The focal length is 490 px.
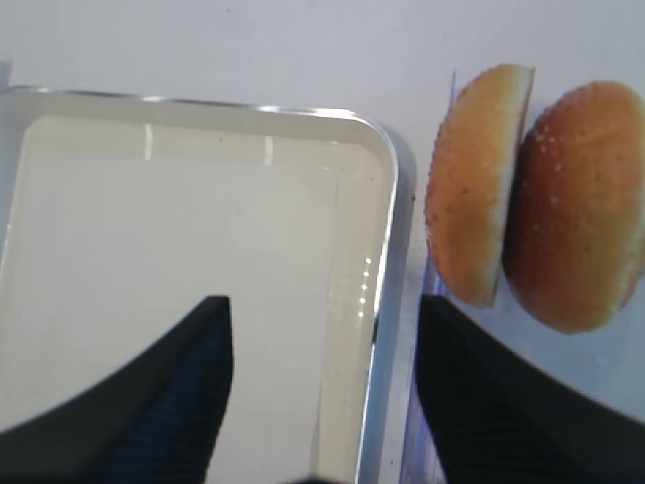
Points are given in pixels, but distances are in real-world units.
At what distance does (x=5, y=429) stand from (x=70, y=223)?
0.127 metres

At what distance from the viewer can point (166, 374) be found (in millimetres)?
82

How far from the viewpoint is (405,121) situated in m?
0.265

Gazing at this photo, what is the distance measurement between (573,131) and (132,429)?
0.157 meters

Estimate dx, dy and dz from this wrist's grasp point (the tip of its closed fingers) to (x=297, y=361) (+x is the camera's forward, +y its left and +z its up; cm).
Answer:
(14.1, 1.4, -4.7)

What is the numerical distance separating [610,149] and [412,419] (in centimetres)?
16.2

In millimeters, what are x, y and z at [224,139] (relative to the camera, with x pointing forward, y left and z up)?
(284, 58, 50)

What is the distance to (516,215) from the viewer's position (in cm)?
17.8

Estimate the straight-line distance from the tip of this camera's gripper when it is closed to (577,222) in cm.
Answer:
8.9

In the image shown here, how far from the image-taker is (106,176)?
0.298 metres

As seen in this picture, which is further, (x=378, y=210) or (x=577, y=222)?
(x=378, y=210)

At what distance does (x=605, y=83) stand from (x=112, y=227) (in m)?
0.260

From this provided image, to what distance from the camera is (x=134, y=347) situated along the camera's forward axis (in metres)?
0.284

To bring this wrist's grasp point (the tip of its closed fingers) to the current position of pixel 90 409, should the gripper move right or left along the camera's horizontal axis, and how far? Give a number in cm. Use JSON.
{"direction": "left", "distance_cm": 3.3}

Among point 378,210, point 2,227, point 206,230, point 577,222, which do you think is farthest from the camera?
point 2,227

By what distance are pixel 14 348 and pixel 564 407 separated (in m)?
0.322

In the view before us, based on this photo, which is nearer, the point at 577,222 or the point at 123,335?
the point at 577,222

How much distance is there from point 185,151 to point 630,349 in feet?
0.823

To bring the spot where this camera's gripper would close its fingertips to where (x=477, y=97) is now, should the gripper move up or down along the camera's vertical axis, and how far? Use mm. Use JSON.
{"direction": "up", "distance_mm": 69}

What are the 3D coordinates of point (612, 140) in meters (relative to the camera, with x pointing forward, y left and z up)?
(0.153, -0.088, 0.026)

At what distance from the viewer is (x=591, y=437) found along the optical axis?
62mm

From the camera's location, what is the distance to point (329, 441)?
0.837ft

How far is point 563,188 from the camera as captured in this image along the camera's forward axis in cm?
15.9

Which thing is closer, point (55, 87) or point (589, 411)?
point (589, 411)

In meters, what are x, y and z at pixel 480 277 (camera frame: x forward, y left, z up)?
(0.164, -0.052, -0.017)

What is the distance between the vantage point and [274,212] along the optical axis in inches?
10.75

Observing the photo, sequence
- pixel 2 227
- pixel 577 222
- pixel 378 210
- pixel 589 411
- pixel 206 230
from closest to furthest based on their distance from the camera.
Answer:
pixel 589 411
pixel 577 222
pixel 378 210
pixel 206 230
pixel 2 227
